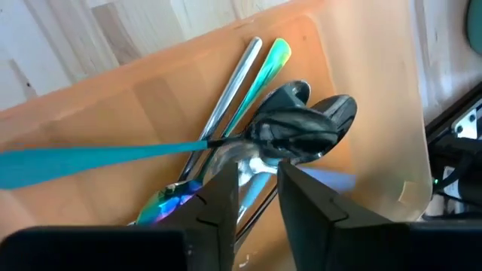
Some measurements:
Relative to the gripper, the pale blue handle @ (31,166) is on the left.
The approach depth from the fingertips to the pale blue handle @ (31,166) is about 0.7 inches.
